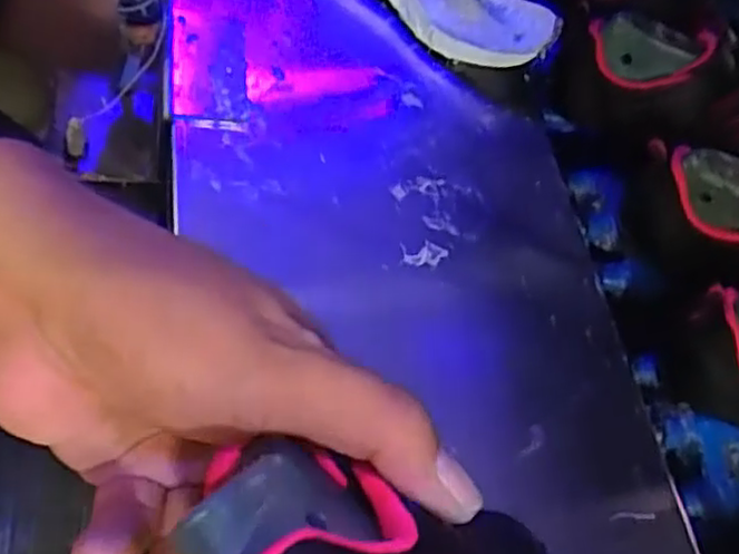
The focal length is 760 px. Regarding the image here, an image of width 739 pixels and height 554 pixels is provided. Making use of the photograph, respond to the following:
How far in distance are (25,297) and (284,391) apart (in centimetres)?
6.9

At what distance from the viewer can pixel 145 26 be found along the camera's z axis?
435mm

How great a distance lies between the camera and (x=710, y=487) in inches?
17.17

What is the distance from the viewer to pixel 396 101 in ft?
1.571

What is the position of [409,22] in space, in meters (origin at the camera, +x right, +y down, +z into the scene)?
(0.027, -0.171, 0.502)

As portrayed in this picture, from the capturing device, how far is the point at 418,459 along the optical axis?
193 millimetres

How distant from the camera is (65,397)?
7.90 inches

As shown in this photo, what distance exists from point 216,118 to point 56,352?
26.3cm

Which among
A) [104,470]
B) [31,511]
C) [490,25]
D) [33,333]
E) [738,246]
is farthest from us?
[490,25]

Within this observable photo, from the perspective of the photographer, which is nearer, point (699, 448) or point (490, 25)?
point (699, 448)

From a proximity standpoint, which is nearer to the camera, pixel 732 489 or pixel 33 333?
pixel 33 333

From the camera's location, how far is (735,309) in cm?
42.1

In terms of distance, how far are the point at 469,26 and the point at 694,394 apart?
27.4 cm

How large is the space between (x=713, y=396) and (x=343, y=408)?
1.072 feet

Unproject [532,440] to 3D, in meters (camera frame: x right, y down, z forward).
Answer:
(0.080, 0.080, 0.384)

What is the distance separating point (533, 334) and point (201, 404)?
26.9cm

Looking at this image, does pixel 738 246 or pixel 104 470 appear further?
pixel 738 246

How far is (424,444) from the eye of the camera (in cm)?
19.5

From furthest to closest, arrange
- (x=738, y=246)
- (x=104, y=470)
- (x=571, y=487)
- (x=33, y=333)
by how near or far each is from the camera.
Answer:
(x=738, y=246), (x=571, y=487), (x=104, y=470), (x=33, y=333)

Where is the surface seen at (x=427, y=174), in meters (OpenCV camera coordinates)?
(0.035, -0.062, 0.453)

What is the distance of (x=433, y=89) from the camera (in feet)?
1.630

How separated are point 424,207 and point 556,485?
16.5 centimetres

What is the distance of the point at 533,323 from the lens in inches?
16.58
